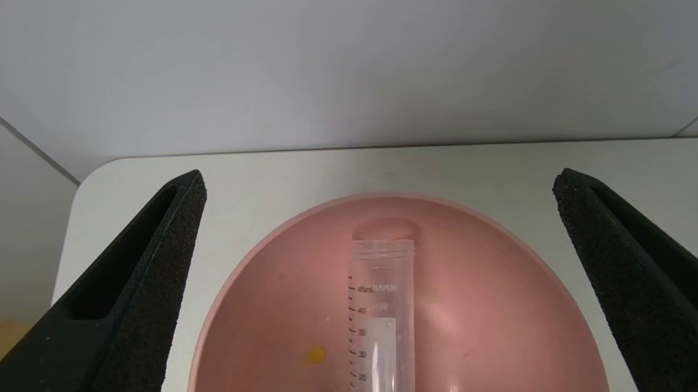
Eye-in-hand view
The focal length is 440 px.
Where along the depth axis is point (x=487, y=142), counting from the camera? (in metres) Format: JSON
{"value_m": 0.288}

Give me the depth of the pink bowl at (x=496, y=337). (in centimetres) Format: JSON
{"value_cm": 20.4}

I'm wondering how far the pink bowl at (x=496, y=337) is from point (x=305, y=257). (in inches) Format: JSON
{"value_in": 3.8}

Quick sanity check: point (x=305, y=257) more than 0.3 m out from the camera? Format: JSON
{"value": false}

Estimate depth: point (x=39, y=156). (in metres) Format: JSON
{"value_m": 0.261}

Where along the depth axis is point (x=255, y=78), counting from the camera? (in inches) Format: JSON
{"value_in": 8.3}

